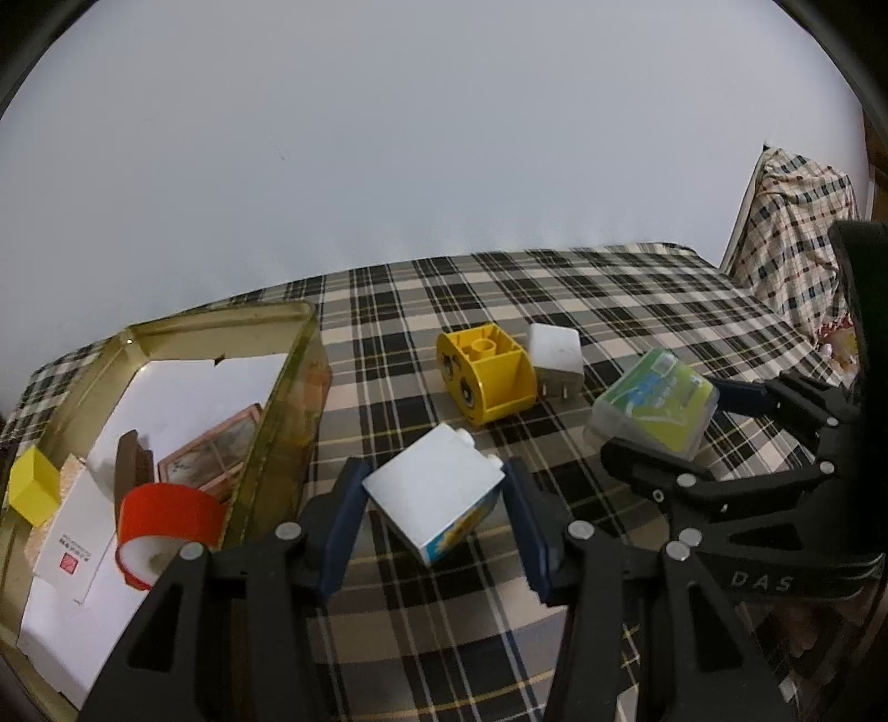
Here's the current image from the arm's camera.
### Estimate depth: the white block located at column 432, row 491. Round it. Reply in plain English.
Along the camera's viewing axis, the white block located at column 432, row 491 is 12 cm out.

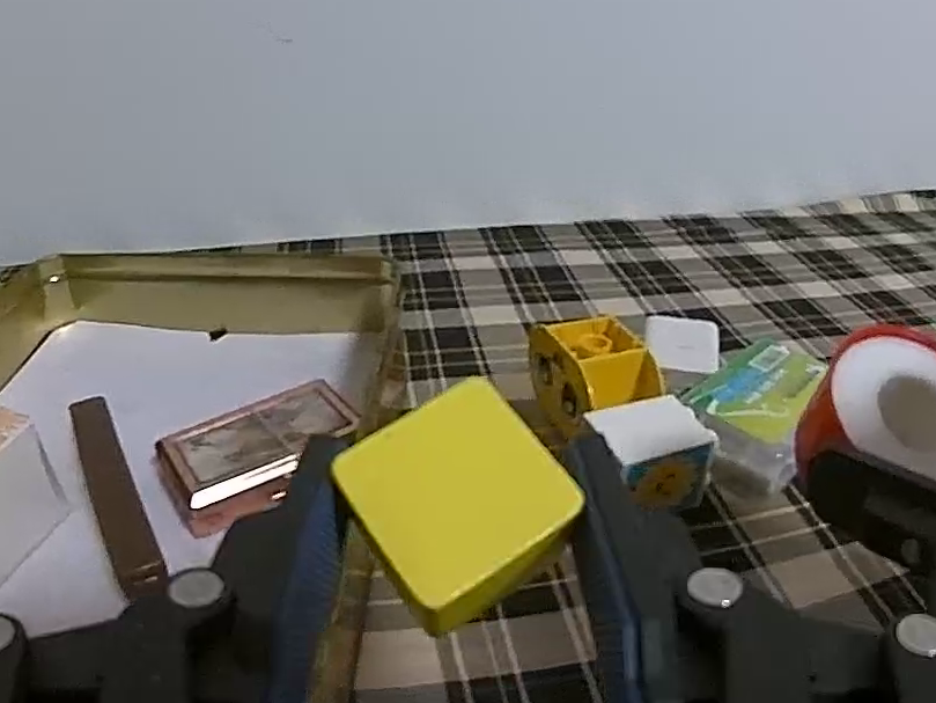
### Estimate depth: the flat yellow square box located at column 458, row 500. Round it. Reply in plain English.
Along the camera's viewing axis, the flat yellow square box located at column 458, row 500 is 11 cm out.

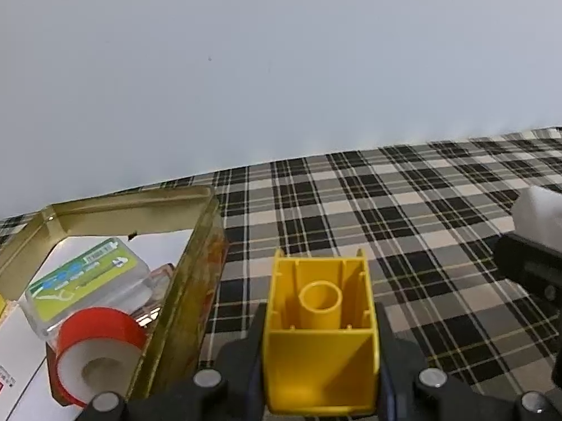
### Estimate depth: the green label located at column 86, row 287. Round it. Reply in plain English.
Along the camera's viewing axis, the green label located at column 86, row 287 is 16 cm out.

